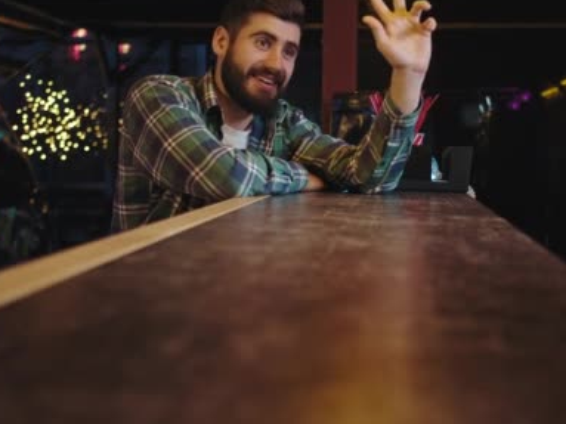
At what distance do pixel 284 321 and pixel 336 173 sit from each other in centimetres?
212

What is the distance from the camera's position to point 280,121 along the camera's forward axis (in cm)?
279

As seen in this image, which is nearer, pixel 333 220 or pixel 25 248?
pixel 333 220

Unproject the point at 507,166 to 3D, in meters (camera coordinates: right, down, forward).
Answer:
(3.86, -0.79, 13.21)

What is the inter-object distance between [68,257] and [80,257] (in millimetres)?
13

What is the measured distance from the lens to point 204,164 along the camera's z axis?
7.03ft

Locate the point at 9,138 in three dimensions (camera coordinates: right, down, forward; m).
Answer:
(-2.71, -0.73, 7.66)

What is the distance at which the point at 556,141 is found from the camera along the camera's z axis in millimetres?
11158

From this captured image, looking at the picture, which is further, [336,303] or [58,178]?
[58,178]

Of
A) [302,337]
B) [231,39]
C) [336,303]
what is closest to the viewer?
[302,337]

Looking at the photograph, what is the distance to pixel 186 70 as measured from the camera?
35.1 ft

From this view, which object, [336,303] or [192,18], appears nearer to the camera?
[336,303]

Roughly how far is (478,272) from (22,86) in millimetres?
10406

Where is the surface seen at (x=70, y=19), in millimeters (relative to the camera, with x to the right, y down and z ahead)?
(-2158, -1948, 7822)

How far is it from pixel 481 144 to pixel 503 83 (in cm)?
190

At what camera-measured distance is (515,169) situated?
13.1 m

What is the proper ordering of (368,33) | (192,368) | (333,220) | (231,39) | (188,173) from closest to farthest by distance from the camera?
(192,368), (333,220), (188,173), (231,39), (368,33)

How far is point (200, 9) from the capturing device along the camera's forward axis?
754 cm

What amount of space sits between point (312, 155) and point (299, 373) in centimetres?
237

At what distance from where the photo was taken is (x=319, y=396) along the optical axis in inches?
14.1

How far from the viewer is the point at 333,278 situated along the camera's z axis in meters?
0.70

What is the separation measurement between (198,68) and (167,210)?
8.39 metres

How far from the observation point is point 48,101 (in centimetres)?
891
